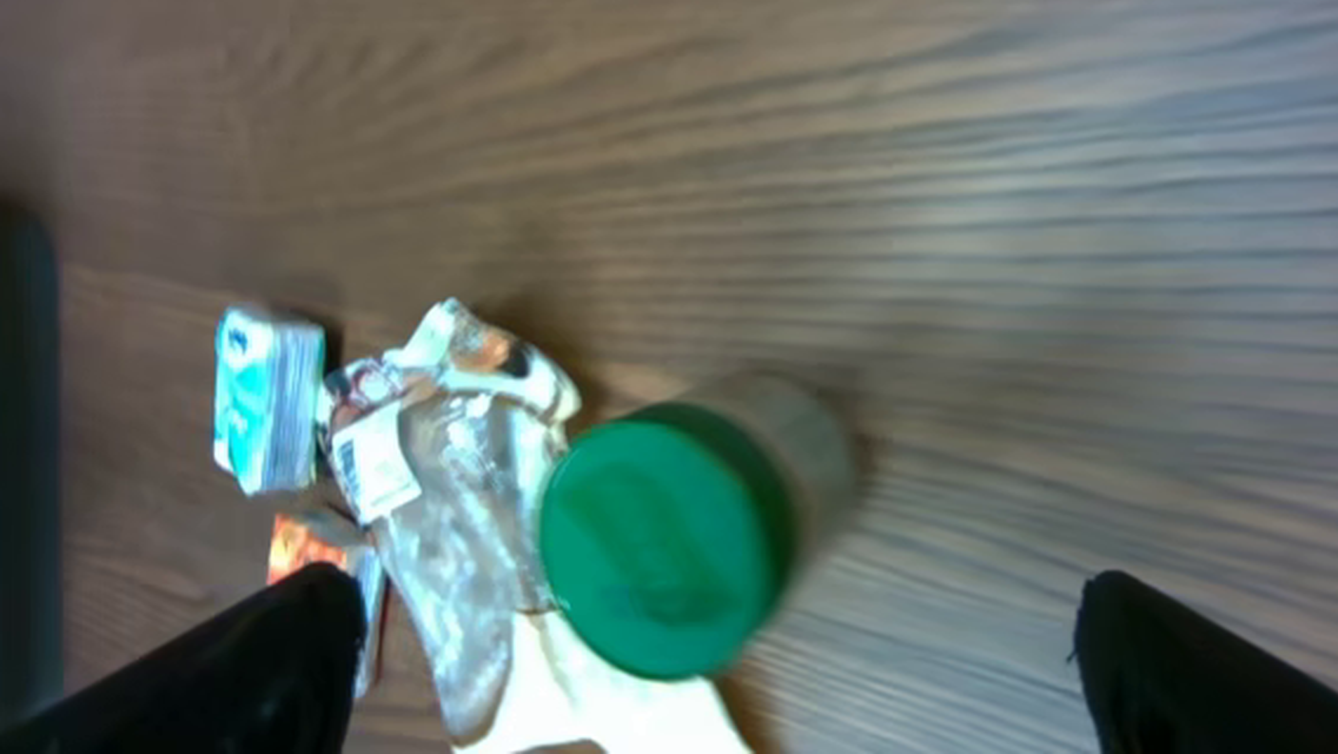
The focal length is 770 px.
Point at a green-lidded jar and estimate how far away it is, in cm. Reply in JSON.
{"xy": [703, 491], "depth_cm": 17.8}
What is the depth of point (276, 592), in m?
0.080
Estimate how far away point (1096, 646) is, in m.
0.091
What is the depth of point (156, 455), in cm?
41.9
